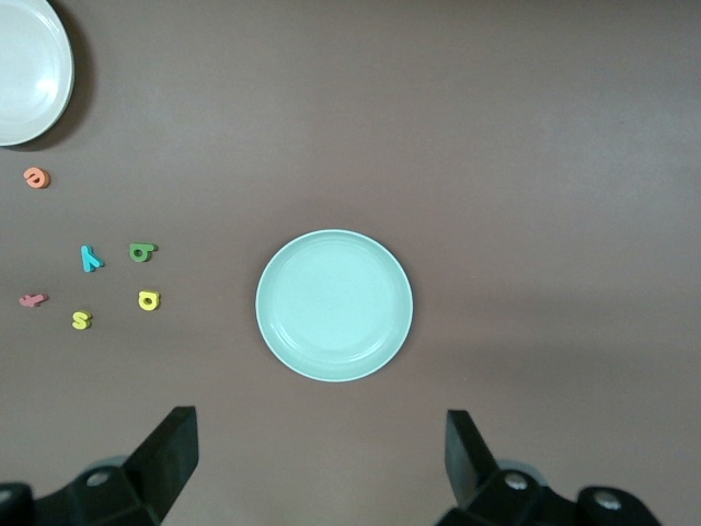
Fingertips to the blue plate @ <334, 304>, what's the distance? (Unit: cm) -> approximately 39.1 cm
